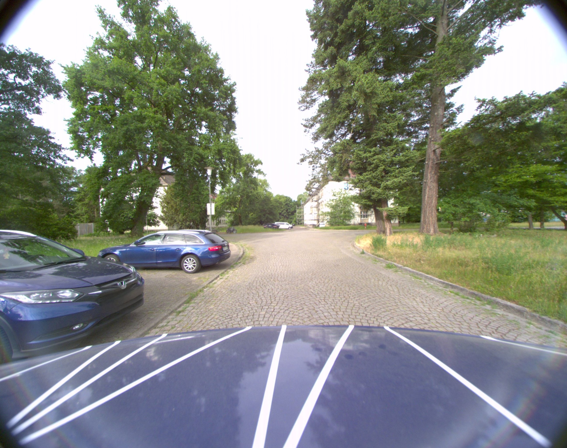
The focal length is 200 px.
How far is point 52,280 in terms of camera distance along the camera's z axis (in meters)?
2.73

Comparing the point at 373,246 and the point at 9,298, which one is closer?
the point at 9,298

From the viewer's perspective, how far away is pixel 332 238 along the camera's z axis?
64.6ft

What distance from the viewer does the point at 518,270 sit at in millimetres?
4310

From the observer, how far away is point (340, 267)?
25.2ft

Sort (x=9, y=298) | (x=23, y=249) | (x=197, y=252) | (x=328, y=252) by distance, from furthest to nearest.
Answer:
(x=328, y=252) > (x=197, y=252) > (x=23, y=249) > (x=9, y=298)

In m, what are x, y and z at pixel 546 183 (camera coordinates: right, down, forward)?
(22.88, -3.71, 17.39)

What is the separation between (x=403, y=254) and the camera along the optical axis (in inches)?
323

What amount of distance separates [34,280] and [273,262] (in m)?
6.88

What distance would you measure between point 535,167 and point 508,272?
20.4 meters

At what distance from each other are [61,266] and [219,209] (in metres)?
58.2

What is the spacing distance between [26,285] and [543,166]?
32684 mm

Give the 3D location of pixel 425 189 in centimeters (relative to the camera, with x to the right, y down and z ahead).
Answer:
(956, -248, 1352)

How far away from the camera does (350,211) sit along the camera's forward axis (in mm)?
43035

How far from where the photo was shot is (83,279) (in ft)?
9.51

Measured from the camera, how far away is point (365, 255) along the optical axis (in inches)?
388

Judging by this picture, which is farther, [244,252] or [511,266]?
[244,252]

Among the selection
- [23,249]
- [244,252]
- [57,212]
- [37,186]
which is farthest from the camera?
[57,212]

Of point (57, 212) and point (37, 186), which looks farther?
point (57, 212)

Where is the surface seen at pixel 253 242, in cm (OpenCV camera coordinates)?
(-289, 150, 1880)

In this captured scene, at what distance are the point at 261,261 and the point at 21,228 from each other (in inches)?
959

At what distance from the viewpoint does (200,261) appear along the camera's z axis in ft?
21.7

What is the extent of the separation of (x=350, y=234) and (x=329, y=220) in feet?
63.4
